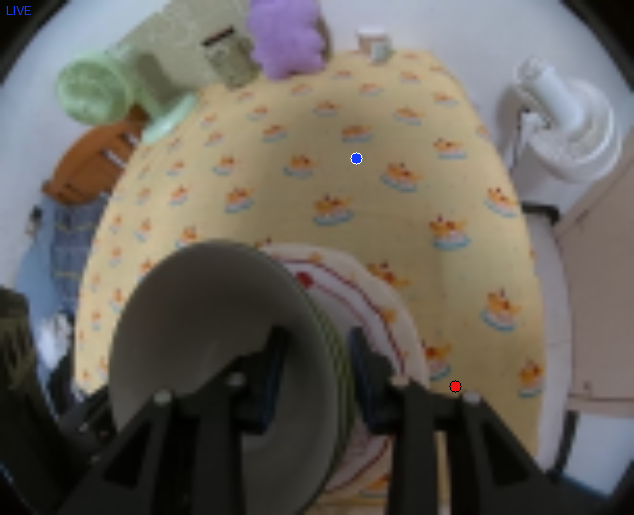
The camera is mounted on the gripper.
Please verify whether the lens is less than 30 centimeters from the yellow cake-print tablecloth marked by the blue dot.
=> Yes
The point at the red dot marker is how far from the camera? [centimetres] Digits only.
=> 16.0
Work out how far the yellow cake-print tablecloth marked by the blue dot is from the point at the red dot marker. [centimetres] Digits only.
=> 24.9
